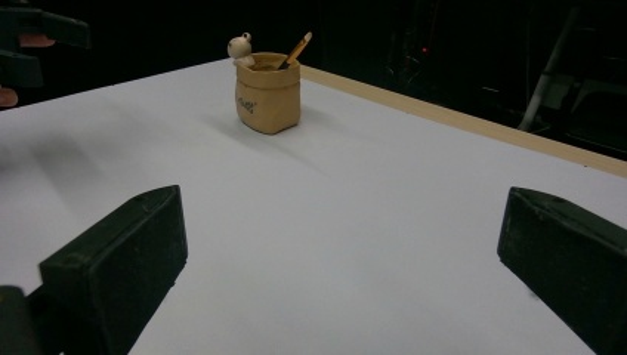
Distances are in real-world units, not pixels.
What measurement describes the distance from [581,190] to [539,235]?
292mm

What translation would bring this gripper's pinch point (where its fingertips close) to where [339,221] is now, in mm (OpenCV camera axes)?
(13, 30, 153)

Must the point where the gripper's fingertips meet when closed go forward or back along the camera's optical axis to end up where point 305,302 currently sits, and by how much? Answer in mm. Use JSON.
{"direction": "forward", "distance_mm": 93}

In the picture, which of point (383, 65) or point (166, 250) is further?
point (383, 65)

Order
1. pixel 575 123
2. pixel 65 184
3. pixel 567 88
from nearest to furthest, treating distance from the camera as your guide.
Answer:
pixel 65 184 < pixel 575 123 < pixel 567 88

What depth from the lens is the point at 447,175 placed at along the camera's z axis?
0.317 m

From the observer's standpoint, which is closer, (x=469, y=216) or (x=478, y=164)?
(x=469, y=216)

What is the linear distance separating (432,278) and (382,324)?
2.03 inches

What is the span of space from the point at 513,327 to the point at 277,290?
0.146 metres

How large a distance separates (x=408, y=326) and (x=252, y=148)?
0.244 m

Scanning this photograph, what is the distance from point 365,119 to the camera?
422 millimetres

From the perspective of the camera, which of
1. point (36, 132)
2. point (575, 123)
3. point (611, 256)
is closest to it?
point (611, 256)

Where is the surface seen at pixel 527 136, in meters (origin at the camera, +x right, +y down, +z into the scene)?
(0.280, -0.052, 0.417)

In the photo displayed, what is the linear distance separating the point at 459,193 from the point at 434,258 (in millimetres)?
88

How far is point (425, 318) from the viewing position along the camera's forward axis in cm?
19.5

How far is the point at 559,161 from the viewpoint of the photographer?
33.2 centimetres

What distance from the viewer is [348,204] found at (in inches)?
11.11

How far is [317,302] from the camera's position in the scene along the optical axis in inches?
8.07

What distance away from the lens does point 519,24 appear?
148.8 cm

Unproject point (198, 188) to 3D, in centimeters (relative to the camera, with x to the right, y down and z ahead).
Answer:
(-10.7, 1.1, 30.2)

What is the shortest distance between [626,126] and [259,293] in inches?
45.55

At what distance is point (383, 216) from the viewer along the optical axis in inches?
10.59

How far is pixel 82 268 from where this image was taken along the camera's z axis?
0.052 meters

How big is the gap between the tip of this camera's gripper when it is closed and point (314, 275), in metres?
0.126

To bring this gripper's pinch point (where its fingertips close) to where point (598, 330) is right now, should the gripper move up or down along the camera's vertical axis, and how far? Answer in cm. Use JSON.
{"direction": "down", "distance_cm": 2.5}

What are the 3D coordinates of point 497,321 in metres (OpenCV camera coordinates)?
(0.112, 0.088, 0.193)

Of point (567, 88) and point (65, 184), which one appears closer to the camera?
point (65, 184)
